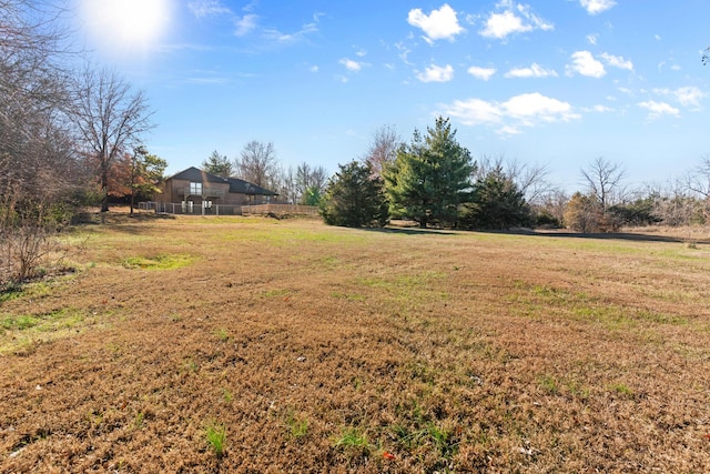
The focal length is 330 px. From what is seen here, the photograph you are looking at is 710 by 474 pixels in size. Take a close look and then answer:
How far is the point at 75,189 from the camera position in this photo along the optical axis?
14.1m

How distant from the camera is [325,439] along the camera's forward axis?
2.29 metres

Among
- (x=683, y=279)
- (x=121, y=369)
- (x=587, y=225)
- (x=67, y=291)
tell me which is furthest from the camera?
(x=587, y=225)

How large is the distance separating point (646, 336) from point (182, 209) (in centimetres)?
4166

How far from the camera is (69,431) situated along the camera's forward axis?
2.24 meters

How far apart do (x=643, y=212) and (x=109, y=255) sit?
138 ft

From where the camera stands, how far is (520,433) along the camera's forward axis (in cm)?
242

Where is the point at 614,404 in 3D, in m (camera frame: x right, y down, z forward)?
(2.18, 1.41, 2.79)

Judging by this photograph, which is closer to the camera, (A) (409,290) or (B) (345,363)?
(B) (345,363)

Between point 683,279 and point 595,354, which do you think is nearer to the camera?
point 595,354

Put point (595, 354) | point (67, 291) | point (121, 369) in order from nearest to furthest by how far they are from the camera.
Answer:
point (121, 369), point (595, 354), point (67, 291)

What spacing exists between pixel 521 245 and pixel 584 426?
11594mm

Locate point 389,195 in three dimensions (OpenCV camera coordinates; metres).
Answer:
(3.00, -3.53, 28.48)

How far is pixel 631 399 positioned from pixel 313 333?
3.09 m

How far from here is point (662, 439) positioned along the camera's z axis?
2385 millimetres

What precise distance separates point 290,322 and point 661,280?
26.0 ft

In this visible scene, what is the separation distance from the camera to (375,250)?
1073cm

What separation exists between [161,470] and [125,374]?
1.29 meters

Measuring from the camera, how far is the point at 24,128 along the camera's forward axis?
7133 millimetres

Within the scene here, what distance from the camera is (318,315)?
4.57 meters

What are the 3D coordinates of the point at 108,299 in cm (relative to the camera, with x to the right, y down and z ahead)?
(-367, 92, 493)

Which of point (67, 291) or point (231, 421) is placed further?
point (67, 291)

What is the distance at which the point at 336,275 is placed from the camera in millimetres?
7062
